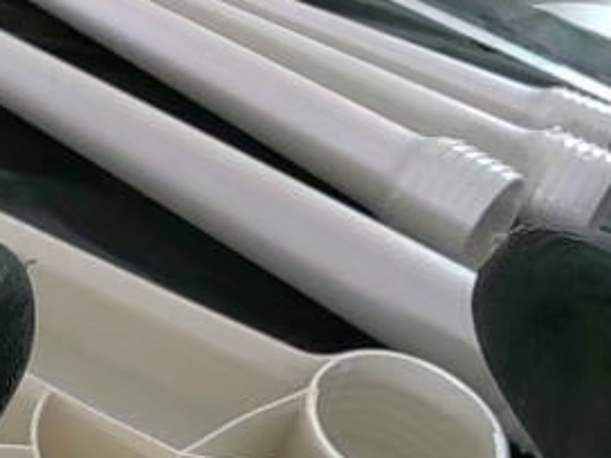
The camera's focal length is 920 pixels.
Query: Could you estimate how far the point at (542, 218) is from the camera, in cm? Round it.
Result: 42
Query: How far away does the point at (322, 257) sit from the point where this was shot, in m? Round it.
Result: 0.35
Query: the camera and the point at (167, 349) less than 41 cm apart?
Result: yes
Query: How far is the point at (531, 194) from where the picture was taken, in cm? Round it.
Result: 43
